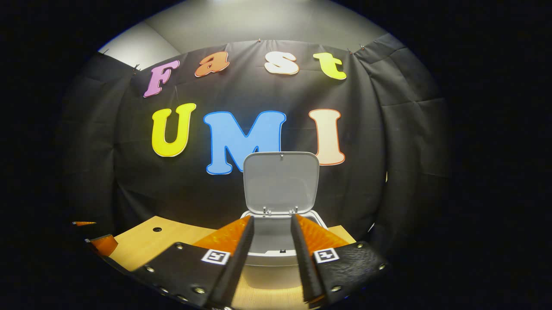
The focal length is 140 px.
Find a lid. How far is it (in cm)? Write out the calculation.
Location: (280, 172)
Opposite edges: (244, 182), (317, 182)
Apparent size = 317 − 244 = 73 px
Physical size ≈ 19.6 cm
Distance from the camera = focal length × physical size / apparent size = 140 × 19.6 / 73 = 37.6 cm
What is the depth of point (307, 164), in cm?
34.2
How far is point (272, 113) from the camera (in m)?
0.57
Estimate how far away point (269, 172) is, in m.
0.34
